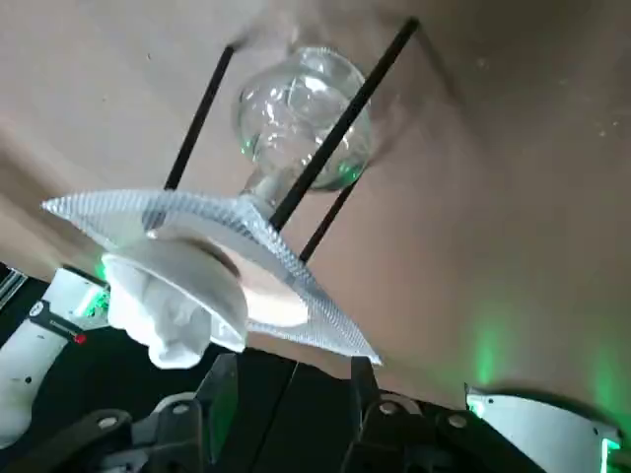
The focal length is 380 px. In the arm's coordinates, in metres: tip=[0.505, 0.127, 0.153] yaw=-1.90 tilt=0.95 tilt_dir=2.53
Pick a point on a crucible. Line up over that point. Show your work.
Crucible: pixel (213, 274)
Where the gripper would land: (319, 313)
Error right in the image ≈ -0.039 m
Error up in the image ≈ 0.029 m
Image right, in the arm's axes = (cos(yaw), sin(yaw)) = (cos(-1.90), sin(-1.90)) = (-0.323, -0.946)
Image up, in the arm's axes = (-sin(yaw), cos(yaw)) = (0.946, -0.323)
Move = error right × image right + error up × image up = -0.039 × (-0.323, -0.946) + 0.029 × (0.946, -0.323) = (0.040, 0.028) m
New position = tip + move = (0.505, 0.127) + (0.040, 0.028) = (0.545, 0.155) m
Length of the move = √(0.040² + 0.028²) = 0.049 m
Lined up already (within 0.02 m)? 0.049 ≥ 0.02, so no
